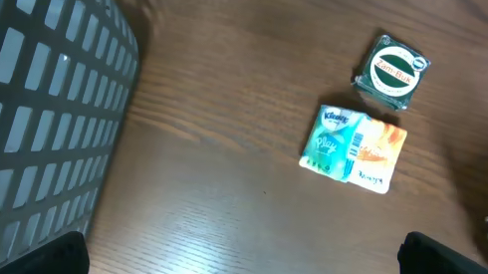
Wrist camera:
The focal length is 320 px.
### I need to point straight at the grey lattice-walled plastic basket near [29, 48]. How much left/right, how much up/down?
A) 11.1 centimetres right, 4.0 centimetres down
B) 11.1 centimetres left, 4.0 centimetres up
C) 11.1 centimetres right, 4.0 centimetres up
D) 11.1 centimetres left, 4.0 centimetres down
B

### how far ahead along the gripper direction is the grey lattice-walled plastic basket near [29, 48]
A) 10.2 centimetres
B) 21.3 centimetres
A

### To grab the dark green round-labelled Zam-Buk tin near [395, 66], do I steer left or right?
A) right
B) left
A

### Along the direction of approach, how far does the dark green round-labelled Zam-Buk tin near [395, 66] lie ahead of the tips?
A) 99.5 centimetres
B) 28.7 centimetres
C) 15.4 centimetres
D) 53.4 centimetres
B

